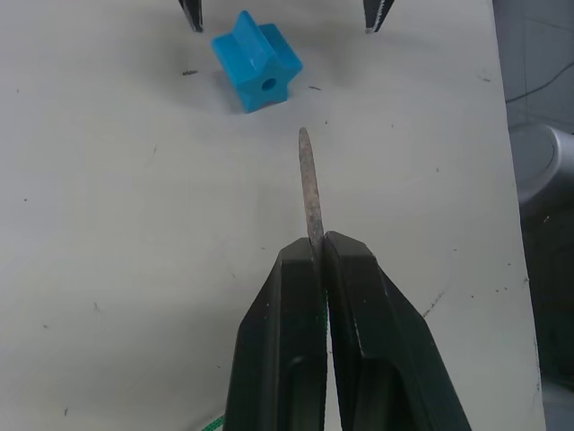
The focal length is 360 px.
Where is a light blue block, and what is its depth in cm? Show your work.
Location: (260, 63)
Opposite edges: (237, 19), (281, 101)
Span in pixels = sqrt((281 - 237)^2 + (101 - 19)^2) = 93 px
Real span: about 3.8 cm
Distance from the camera = focal length * real span / span in pixels = 360 * 3.8 / 93 = 14.7 cm
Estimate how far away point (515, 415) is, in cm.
12.4
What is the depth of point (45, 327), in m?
0.12
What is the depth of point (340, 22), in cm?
19.1
